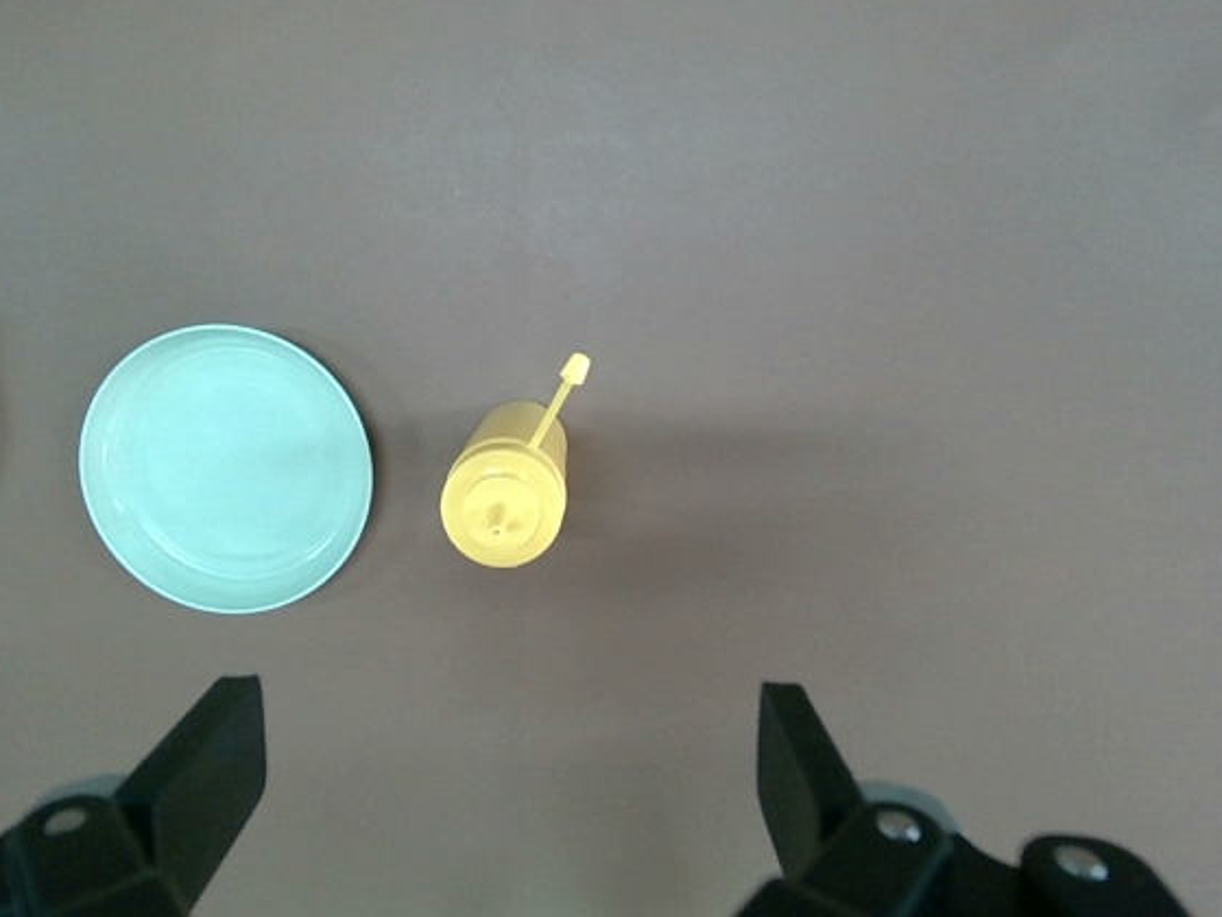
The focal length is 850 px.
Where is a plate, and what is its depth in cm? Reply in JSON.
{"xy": [223, 442], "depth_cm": 57.9}
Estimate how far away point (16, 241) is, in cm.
56.9
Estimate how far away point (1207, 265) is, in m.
0.562
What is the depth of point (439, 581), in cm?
59.9
